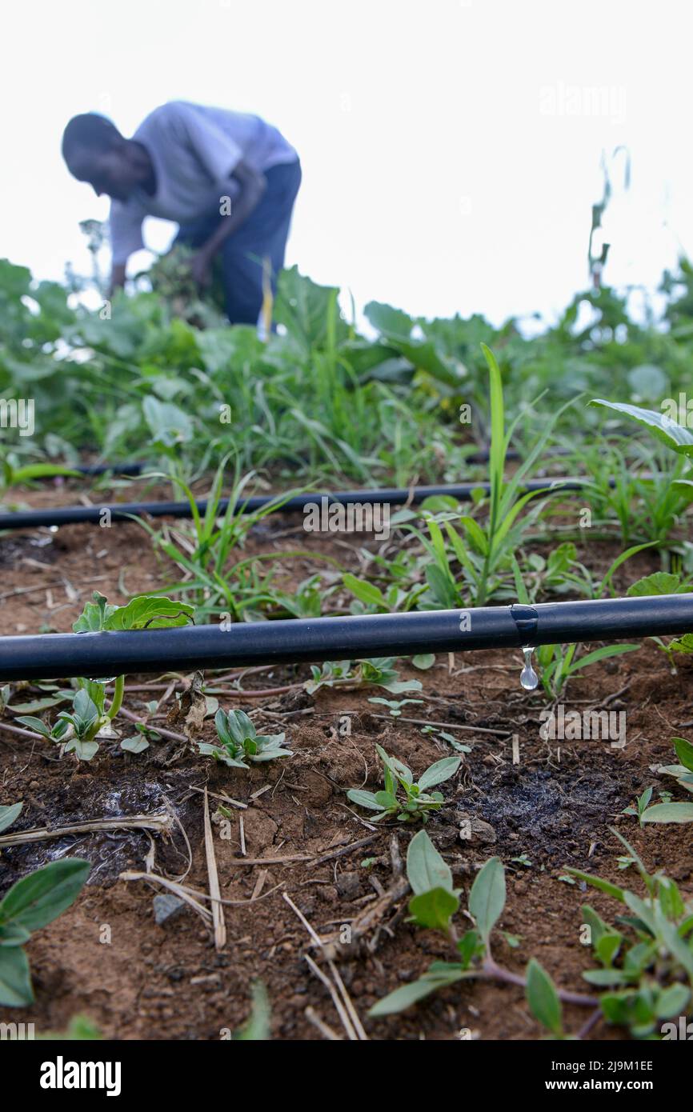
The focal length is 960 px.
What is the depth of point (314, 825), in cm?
146.6
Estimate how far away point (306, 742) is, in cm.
155.5
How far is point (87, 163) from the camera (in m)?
3.48
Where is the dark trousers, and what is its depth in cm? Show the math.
Location: (251, 242)
Opposite edges: (226, 313), (287, 162)
Span in pixels = √((287 − 226)² + (313 − 162)²) = 163 px
Actual span ≈ 62.1 cm
Distance from the camera = focal length × actual span ÷ span in pixels = 960 × 62.1 ÷ 163 = 365.7 cm
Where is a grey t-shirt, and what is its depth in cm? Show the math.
Location: (193, 165)
Opposite edges: (110, 230), (257, 116)
Span in pixels = √((257 − 110)² + (230 − 116)²) = 186 px
Actual span ≈ 69.4 cm
Distance from the camera = focal length × actual span ÷ span in pixels = 960 × 69.4 ÷ 186 = 358.2 cm
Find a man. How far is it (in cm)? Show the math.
Location: (196, 189)
Opposite edges: (69, 122), (285, 238)
Span in pixels = √((285 − 69)² + (238 − 122)²) = 245 px
Actual span ≈ 91.8 cm
Distance from the camera = focal length × actual span ÷ span in pixels = 960 × 91.8 ÷ 245 = 359.7 cm
